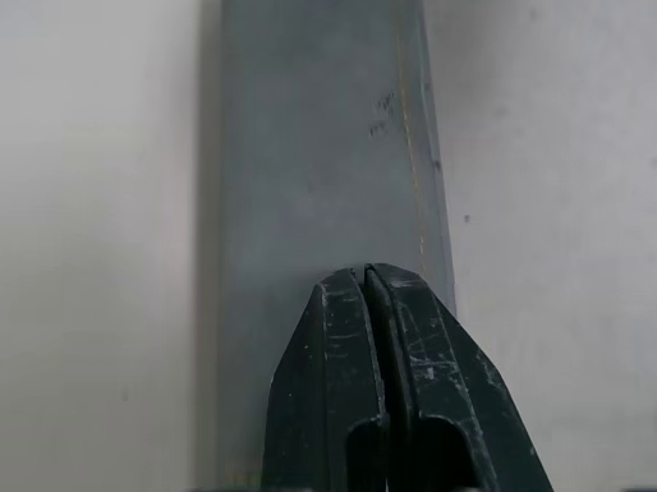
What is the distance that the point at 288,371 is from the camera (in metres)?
0.07

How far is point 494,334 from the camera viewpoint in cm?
12.7

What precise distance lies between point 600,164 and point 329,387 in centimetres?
11.4

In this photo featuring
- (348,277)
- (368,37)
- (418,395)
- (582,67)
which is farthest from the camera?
(582,67)

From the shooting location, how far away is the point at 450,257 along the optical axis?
0.384 feet

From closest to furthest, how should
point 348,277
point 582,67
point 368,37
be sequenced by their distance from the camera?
point 348,277, point 368,37, point 582,67

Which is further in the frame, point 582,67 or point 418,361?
point 582,67

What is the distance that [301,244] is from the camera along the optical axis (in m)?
0.10

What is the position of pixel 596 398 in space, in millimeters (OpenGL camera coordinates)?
(64, -36, -124)

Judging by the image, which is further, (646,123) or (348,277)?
(646,123)

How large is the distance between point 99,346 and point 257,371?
5.6cm

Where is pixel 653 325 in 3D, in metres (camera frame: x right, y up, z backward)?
(0.081, -0.020, -0.129)

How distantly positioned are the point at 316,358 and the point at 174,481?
78 mm

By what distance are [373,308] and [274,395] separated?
2.4 cm

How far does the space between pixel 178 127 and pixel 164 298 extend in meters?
0.05

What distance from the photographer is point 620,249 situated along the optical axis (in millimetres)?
133

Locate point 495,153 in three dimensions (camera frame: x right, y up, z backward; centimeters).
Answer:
(4.5, 2.5, -13.8)

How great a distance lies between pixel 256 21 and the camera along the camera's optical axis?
11.9cm

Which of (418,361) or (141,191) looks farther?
(141,191)

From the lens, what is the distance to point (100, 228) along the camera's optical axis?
0.456 feet

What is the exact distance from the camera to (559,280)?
0.13 metres

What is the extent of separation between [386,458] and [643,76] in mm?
140

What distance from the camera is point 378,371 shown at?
0.218 feet
